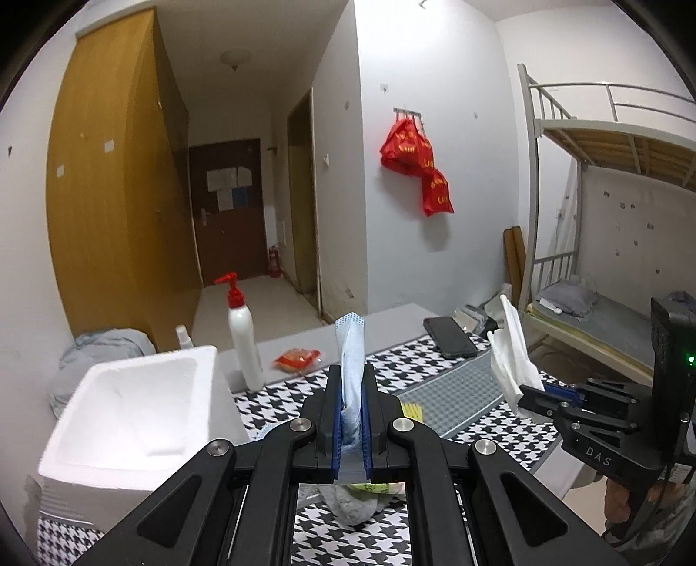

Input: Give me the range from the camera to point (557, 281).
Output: 142 centimetres.
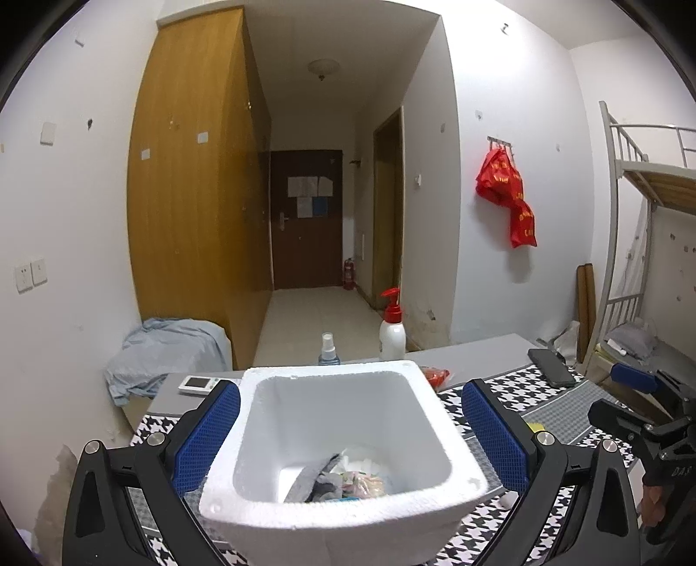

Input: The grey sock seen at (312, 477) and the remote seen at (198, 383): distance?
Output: 36 centimetres.
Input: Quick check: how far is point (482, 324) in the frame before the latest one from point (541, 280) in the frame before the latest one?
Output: 52 centimetres.
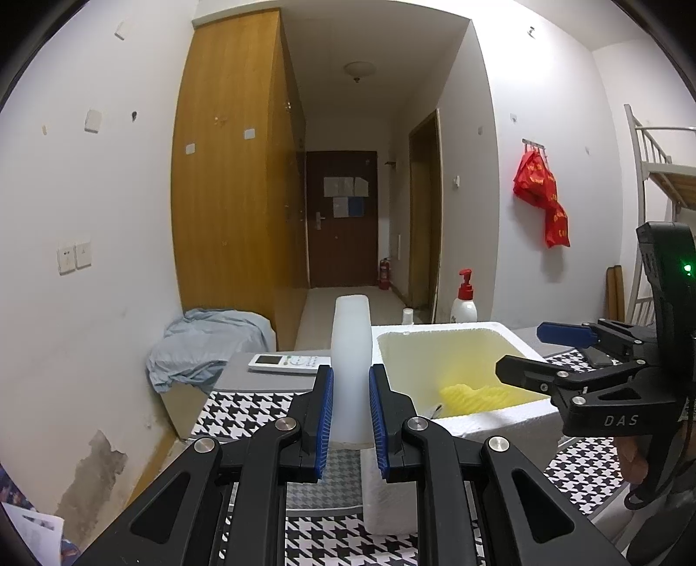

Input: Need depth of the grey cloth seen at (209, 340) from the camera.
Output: 114 centimetres.
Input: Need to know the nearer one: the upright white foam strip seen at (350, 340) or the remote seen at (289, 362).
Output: The upright white foam strip.
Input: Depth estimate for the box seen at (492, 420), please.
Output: 15 centimetres.
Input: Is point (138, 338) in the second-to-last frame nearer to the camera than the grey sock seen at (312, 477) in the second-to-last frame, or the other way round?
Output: The grey sock seen at (312, 477) in the second-to-last frame.
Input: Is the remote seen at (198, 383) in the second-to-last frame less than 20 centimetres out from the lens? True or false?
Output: False.
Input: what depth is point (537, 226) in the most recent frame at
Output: 131 centimetres.
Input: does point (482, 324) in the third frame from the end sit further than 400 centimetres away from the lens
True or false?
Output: False.
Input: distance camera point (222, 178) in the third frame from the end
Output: 314 centimetres.
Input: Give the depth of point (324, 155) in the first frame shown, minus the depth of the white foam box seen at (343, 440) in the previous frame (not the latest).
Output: 143 centimetres.
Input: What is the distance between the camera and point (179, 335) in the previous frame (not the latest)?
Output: 116 centimetres.
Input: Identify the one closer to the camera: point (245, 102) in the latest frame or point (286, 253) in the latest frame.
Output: Point (245, 102) in the latest frame.
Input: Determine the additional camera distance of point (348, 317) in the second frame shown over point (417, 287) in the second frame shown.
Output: 94 centimetres.
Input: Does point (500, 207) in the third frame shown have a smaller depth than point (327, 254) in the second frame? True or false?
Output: True.
